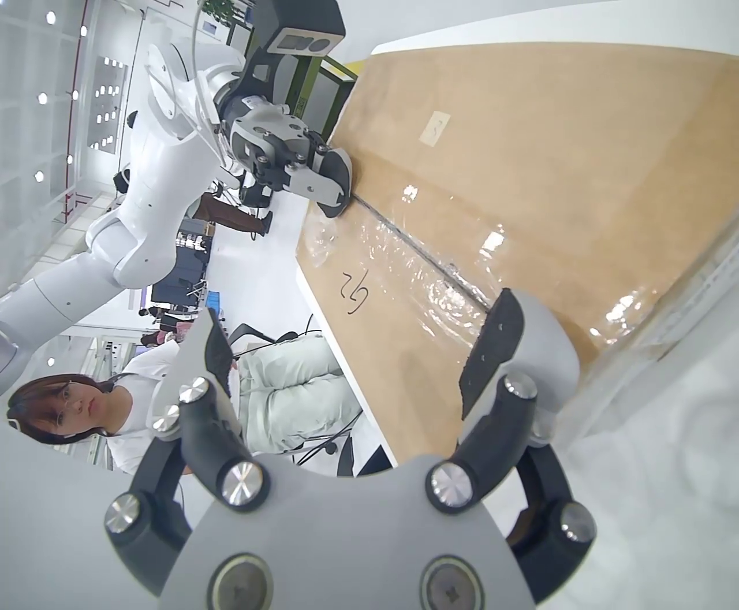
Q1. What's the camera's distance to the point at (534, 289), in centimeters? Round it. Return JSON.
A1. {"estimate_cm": 11}

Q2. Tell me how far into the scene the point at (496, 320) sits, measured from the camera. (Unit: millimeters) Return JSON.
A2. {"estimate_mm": 89}

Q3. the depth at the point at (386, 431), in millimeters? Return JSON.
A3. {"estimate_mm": 181}

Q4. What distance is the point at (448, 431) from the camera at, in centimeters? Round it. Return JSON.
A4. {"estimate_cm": 14}

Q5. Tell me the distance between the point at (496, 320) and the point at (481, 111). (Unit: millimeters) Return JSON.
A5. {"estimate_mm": 125}

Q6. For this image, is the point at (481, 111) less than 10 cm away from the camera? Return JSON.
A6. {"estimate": false}

